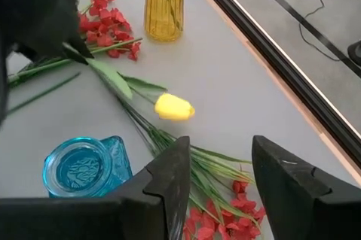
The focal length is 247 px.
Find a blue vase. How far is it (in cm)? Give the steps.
Position in the image: (86, 167)
Opposite edges: (42, 168), (130, 165)
Size in the image = sqrt((130 - 42)^2 + (168 - 165)^2) = 88 px
Actual size ≈ 6.9 cm
Depth = focal length * actual size / size in the image = 247 * 6.9 / 88 = 19.4 cm
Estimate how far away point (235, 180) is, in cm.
30.1
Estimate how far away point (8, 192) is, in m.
0.27
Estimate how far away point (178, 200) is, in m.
0.08
